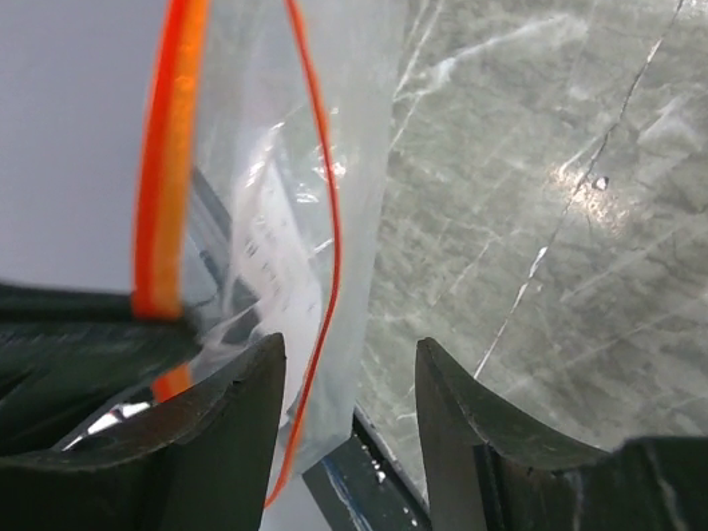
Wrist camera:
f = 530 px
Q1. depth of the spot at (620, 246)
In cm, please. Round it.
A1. about 23 centimetres

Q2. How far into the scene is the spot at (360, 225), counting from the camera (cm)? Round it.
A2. about 39 centimetres

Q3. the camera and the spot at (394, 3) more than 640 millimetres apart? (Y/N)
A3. N

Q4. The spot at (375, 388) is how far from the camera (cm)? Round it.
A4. about 41 centimetres

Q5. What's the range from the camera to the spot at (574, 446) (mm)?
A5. about 73 millimetres

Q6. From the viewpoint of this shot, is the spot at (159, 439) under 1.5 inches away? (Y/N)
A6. N

